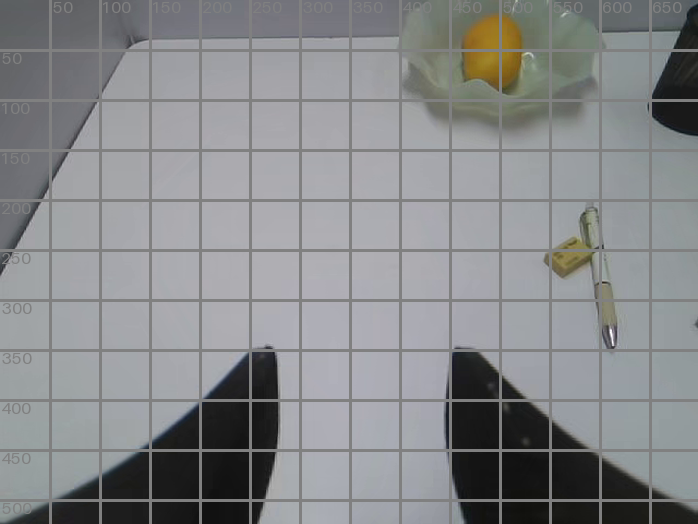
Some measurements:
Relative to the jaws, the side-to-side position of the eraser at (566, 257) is 7 inches to the right.
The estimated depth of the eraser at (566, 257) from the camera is 17 inches.
